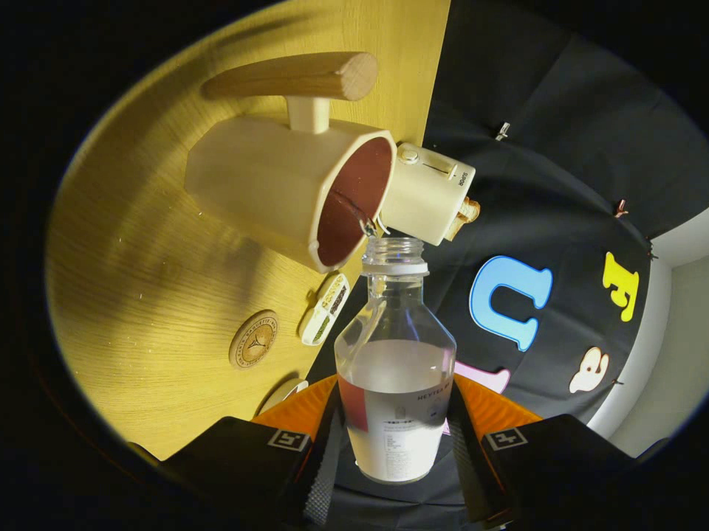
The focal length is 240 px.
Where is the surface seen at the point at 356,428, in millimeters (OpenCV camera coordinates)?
(-4, 100, 102)

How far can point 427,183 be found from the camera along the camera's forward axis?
1.258 ft

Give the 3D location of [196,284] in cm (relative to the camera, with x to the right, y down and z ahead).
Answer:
(-12.2, 1.4, 15.6)

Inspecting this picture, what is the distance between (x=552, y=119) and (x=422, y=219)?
0.92m

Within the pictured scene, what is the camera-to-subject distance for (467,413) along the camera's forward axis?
80 millimetres

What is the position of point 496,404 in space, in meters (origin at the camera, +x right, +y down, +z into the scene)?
(0.063, 0.076, 0.081)

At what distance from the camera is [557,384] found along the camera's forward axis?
54.9cm

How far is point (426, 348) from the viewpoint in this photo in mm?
94

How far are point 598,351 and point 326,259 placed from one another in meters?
1.17

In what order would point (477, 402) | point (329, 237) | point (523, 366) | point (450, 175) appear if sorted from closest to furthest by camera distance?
1. point (477, 402)
2. point (329, 237)
3. point (450, 175)
4. point (523, 366)

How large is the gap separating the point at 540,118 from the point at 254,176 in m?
1.18

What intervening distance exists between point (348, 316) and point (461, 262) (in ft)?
1.37

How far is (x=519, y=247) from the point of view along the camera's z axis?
0.73 meters

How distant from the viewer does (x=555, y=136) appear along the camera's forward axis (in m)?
0.64

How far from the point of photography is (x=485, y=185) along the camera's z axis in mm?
824

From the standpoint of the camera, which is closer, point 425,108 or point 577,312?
point 425,108

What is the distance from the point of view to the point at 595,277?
2.102 feet

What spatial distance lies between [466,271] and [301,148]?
0.75m

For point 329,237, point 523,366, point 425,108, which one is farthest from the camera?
point 523,366

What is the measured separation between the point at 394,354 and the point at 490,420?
56mm

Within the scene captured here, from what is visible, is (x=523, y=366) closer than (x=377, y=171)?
No

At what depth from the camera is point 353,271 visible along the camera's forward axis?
59.4cm

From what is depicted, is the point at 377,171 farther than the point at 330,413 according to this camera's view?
Yes
